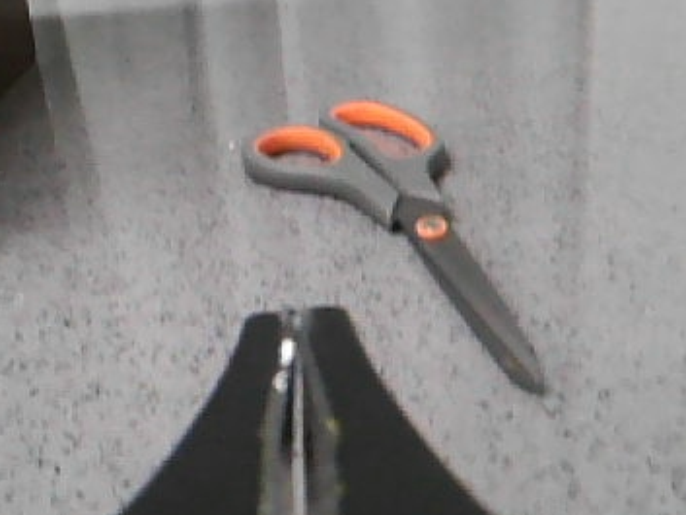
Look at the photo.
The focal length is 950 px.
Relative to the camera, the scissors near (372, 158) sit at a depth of 38.1 centimeters.
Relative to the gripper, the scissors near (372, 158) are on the right.
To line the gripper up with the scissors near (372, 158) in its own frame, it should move 3.4 centimeters to the right and 7.7 centimeters down.
